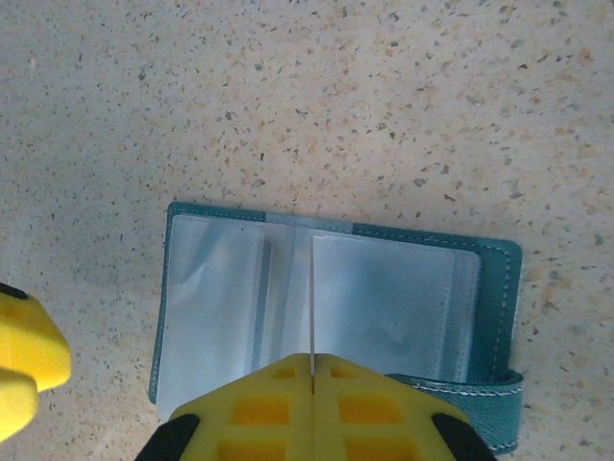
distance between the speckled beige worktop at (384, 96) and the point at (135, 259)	0.156 metres
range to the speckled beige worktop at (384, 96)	0.144 metres
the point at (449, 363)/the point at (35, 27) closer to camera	the point at (449, 363)
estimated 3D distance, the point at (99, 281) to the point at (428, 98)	0.206 metres
